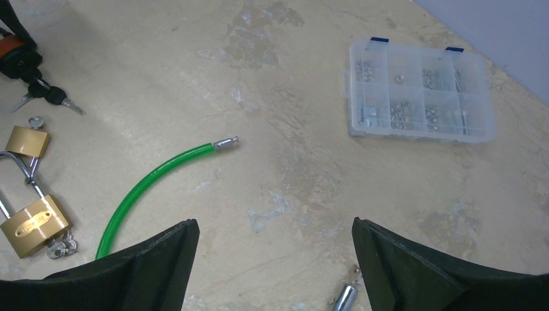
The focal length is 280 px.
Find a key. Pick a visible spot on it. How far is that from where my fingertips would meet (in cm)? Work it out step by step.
Where the fingertips would meet: pixel (275, 228), depth ≈ 14.6 cm
Key: pixel (56, 97), depth ≈ 35.7 cm
Ahead = object depth - fingertip depth = 35.7 - 14.6 = 21.1 cm
Right of the fingertips ≈ -28.5 cm
Down from the fingertips ≈ -11.5 cm
Total distance = √(ahead² + right² + down²) = √(21.1² + (-28.5)² + (-11.5)²) = 37.3 cm
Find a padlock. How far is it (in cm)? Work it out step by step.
Pixel: (29, 139)
Edge pixels: (24, 155), (31, 128)
Apparent size = √((31 - 24)² + (155 - 128)²) = 28 px
True size ≈ 3.3 cm
Depth = focal length × true size / apparent size = 280 × 3.3 / 28 = 33.0 cm
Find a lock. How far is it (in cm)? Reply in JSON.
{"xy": [39, 223], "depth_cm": 30.7}
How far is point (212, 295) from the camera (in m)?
0.325
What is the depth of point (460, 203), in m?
0.395
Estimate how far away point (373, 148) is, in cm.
40.0
